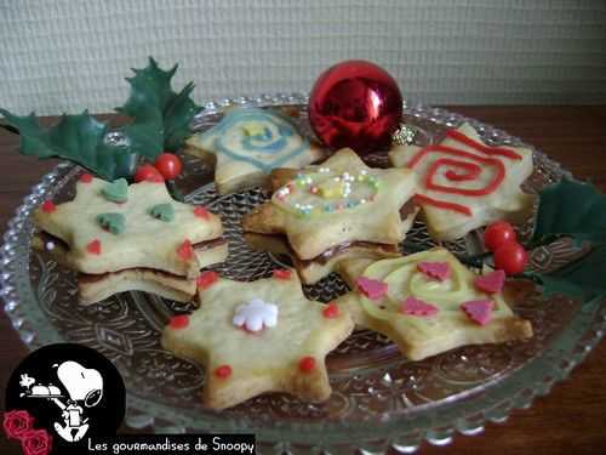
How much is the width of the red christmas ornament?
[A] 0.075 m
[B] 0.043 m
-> [B]
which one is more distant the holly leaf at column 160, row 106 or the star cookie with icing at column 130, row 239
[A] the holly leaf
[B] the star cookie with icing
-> [A]
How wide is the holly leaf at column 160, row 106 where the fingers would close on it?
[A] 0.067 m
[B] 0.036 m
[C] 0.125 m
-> [B]
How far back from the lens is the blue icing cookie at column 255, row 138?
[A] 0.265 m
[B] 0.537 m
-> [B]
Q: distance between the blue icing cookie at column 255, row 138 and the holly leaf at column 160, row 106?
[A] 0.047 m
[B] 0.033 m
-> [A]
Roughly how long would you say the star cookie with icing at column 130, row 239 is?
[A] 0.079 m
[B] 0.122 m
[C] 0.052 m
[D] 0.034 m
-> [A]
